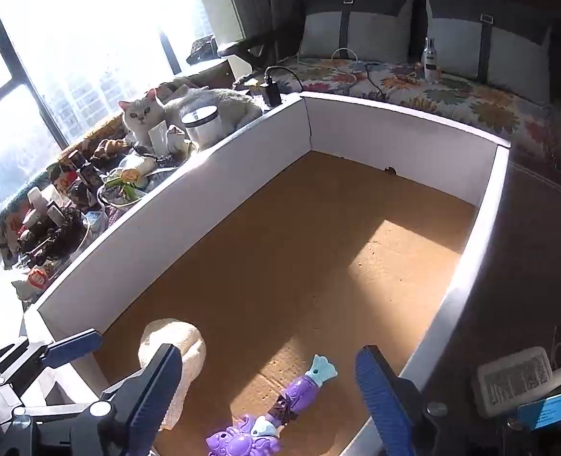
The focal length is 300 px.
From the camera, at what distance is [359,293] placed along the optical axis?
0.277 meters

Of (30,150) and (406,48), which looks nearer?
(406,48)

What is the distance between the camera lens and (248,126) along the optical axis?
0.381 metres

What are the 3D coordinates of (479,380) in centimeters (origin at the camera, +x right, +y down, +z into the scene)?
(16.4, 11.4, 17.5)

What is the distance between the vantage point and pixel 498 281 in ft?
0.826

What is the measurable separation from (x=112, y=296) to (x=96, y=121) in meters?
2.923

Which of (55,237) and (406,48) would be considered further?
(406,48)

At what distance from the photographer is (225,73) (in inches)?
53.10

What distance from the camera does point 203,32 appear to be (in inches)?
110.70

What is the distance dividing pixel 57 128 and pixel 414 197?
9.958 ft

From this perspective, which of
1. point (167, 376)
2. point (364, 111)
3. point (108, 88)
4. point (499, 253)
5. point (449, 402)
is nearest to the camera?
point (167, 376)

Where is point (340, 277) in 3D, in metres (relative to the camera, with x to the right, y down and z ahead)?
(0.062, 0.050, 0.296)

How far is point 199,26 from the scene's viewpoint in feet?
8.997

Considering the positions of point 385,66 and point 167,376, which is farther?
point 385,66

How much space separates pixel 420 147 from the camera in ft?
1.131

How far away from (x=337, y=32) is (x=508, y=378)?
1.438 meters

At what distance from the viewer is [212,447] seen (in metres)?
0.181

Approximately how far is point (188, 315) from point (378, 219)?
24.5 centimetres

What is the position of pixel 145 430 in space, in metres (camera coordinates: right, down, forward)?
(-0.043, 0.063, 0.071)

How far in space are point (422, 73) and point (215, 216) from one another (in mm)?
1042

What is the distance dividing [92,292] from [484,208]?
0.388 meters

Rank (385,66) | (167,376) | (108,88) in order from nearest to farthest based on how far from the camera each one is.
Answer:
(167,376)
(385,66)
(108,88)

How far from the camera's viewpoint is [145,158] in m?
0.599
